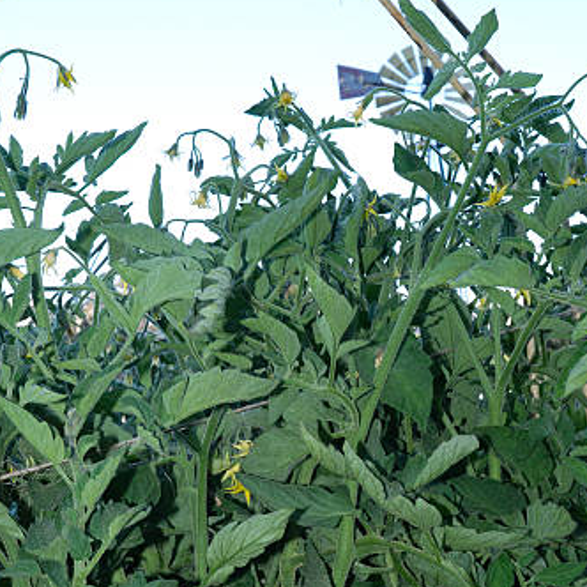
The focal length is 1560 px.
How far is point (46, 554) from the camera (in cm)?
118.7
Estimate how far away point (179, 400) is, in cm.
114.4
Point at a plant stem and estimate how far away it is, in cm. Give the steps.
Location: (414, 299)
Endpoints: (354, 444), (485, 140)
Size in pixels = √((485 - 354)² + (444 - 140)²) = 331 px
Real size ≈ 26.0 cm
Distance = focal length · real size / size in pixels = 1560 · 26.0 / 331 = 122.5 cm
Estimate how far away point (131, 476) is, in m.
1.262
